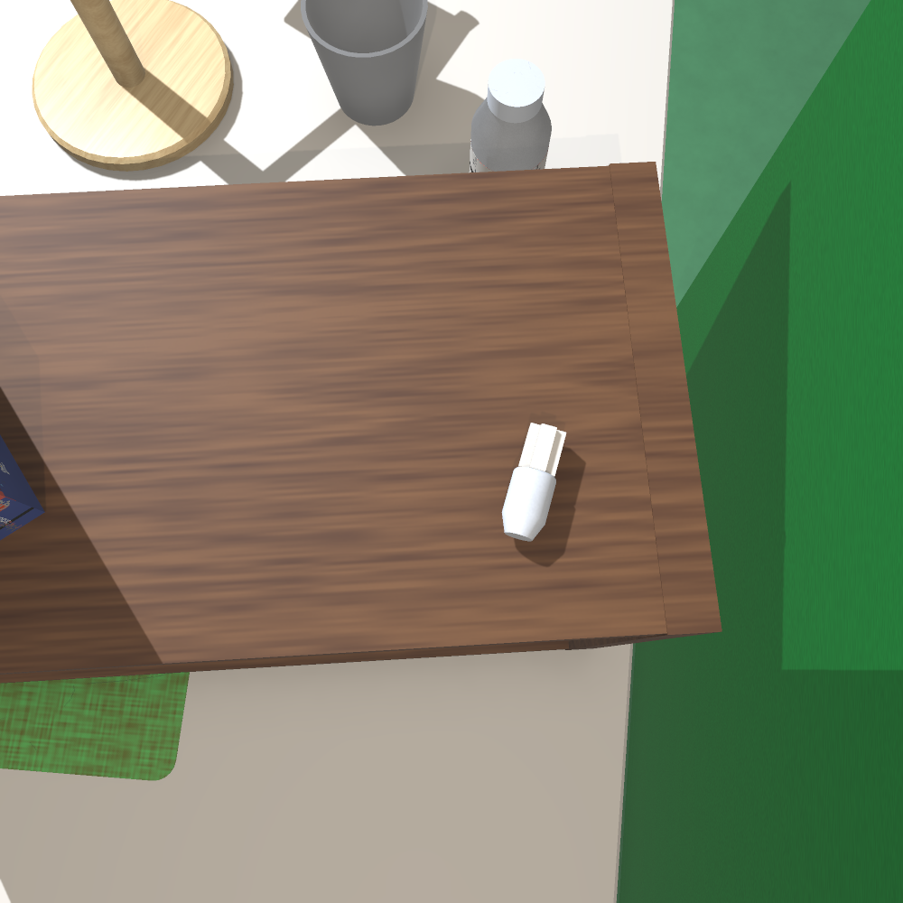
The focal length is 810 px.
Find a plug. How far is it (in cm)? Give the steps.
Position in the image: (533, 482)
Edge pixels: (517, 538), (549, 425)
Span in the image = √((549 - 517)² + (538 - 425)²) = 117 px
True span ≈ 3.7 cm
Distance = focal length × true span / span in the image = 810 × 3.7 / 117 = 25.6 cm
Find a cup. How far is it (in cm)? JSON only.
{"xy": [372, 75], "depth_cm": 49.8}
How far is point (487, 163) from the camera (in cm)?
46.5
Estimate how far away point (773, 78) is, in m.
1.521
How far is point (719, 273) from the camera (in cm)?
103.4
